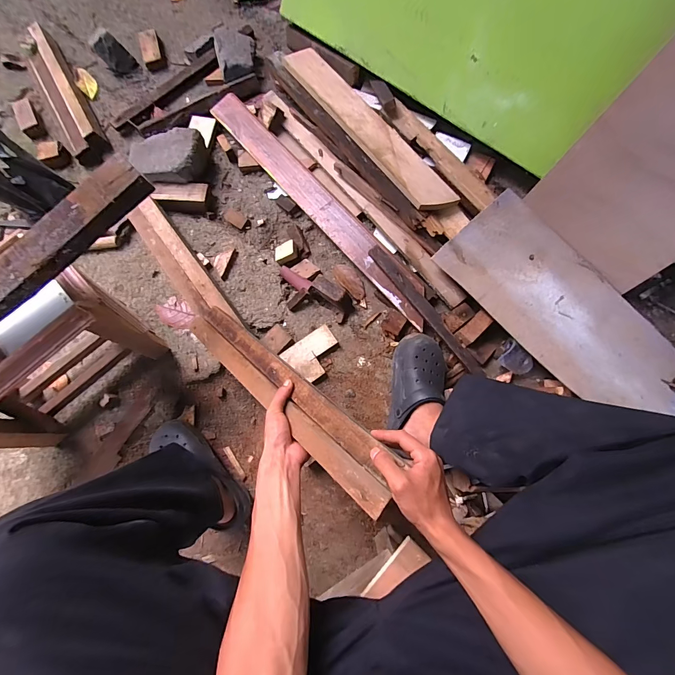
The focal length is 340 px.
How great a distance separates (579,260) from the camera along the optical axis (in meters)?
0.814

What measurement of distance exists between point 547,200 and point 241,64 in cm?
94.5

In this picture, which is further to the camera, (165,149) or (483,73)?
(165,149)

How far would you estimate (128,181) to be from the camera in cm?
51.2

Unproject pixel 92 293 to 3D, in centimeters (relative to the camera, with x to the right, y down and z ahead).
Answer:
(-42.4, -7.5, 59.3)

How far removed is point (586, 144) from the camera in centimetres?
72.1

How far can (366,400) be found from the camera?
0.819m

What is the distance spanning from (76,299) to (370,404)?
0.612m

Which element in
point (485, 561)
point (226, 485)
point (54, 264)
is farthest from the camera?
point (226, 485)

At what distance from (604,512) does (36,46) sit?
1833mm

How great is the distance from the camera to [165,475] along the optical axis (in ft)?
1.874

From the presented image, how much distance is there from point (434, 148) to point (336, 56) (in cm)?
42.7

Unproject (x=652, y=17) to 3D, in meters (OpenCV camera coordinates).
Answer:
(0.597, -0.606, 0.650)

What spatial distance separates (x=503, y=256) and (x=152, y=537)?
852mm

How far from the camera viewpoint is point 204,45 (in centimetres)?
107.2

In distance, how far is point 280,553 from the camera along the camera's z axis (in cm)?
39.3

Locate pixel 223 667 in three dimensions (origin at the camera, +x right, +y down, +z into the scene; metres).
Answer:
(-0.107, 0.310, 0.322)

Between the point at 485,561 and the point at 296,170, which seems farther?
the point at 296,170

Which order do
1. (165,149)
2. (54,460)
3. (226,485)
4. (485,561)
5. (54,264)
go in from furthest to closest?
(165,149), (54,460), (226,485), (54,264), (485,561)

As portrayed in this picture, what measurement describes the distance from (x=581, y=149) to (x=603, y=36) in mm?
216

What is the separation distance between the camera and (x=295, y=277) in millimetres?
892

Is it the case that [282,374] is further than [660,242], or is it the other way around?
[660,242]

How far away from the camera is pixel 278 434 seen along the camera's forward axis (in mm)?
502
